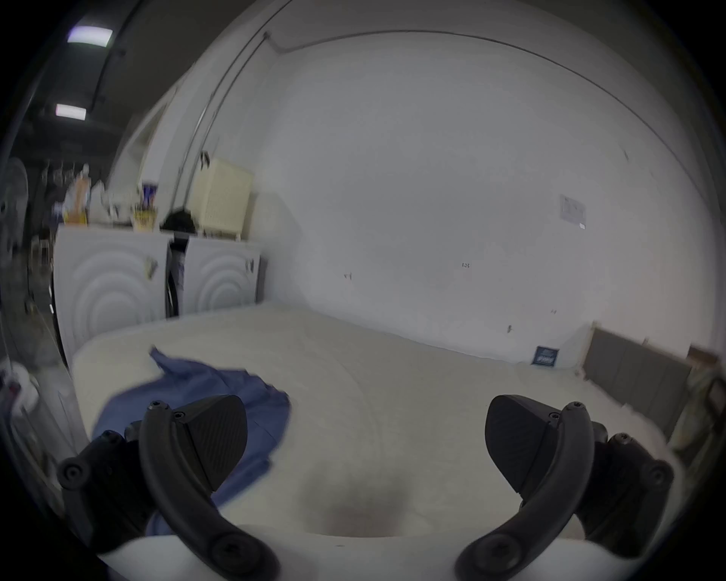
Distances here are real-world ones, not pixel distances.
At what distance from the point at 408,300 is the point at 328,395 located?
79.3 cm

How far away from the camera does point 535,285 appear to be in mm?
933

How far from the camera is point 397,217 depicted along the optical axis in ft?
3.871

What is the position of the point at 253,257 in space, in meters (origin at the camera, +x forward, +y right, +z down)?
(1.194, -0.668, -0.208)

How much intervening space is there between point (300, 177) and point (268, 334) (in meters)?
1.187

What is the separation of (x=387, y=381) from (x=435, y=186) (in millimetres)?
1049

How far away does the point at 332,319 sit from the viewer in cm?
117.4

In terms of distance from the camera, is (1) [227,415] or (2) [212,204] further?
(2) [212,204]

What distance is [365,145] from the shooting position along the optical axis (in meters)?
1.216

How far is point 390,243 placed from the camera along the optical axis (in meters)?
1.203

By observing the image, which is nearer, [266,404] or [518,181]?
[266,404]

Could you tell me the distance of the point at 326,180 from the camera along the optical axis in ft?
4.353

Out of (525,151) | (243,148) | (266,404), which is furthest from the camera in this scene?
(243,148)

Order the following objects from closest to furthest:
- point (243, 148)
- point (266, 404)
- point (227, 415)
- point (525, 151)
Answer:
1. point (227, 415)
2. point (266, 404)
3. point (525, 151)
4. point (243, 148)

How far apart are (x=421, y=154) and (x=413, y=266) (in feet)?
2.284

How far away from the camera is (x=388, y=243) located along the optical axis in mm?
1208

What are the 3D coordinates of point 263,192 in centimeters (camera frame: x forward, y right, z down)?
(153.5, -81.8, -80.9)

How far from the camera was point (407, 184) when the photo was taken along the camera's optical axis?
114.7cm

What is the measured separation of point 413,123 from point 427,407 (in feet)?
5.004

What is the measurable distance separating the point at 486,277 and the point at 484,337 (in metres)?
0.333

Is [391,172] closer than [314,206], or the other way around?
[391,172]

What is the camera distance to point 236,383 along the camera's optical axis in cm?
42.9

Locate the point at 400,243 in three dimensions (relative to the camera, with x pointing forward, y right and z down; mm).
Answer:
(1184, 210, -267)
